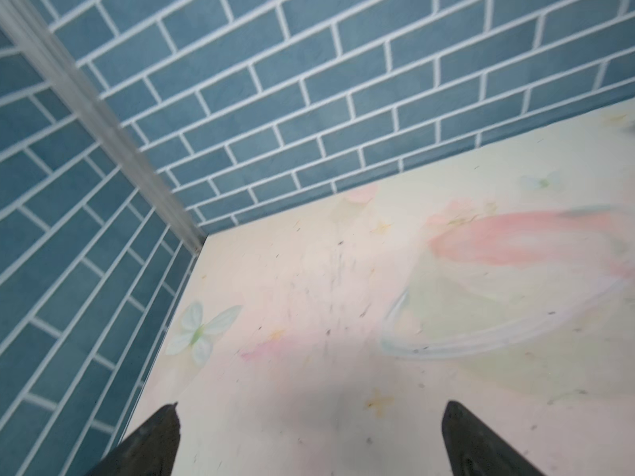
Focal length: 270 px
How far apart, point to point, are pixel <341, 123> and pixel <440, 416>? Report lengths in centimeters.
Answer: 38.6
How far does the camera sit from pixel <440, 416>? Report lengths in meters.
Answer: 0.205
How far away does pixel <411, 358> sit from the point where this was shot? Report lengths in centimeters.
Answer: 24.2
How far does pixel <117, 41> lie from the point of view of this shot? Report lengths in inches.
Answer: 14.6
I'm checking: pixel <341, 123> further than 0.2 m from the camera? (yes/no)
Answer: Yes.
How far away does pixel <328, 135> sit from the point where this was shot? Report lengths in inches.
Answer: 17.8
